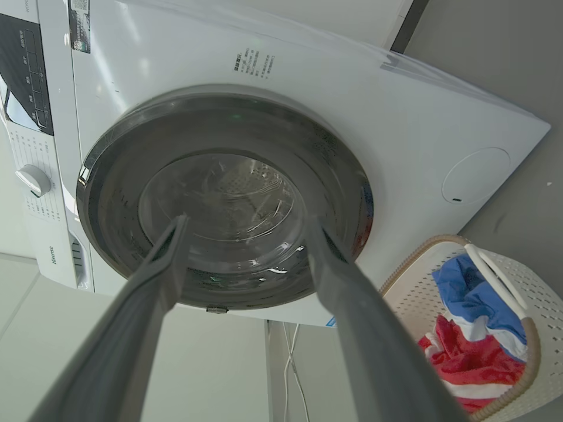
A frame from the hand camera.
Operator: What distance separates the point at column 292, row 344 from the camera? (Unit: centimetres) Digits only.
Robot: 135.0
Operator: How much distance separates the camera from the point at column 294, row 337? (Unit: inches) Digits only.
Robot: 52.0
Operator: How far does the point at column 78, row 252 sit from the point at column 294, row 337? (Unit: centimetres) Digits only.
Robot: 103.0
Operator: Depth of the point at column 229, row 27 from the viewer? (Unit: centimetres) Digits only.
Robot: 33.2
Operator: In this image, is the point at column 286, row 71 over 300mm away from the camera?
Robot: yes
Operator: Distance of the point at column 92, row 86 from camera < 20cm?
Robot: no
